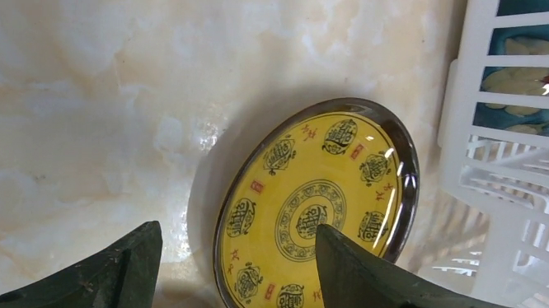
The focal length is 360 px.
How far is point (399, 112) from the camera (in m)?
0.23
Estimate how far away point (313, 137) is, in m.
0.20
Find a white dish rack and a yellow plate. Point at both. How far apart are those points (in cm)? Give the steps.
White dish rack: at (522, 245), depth ≈ 20.1 cm
Yellow plate: at (330, 171), depth ≈ 21.5 cm
Gap in the image plane ≈ 11.5 cm
Depth gap = 21.5 - 20.1 = 1.4 cm
Total distance = √(gap in the image plane² + depth gap²) = √(11.5² + 1.4²) = 11.6 cm
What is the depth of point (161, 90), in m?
0.16
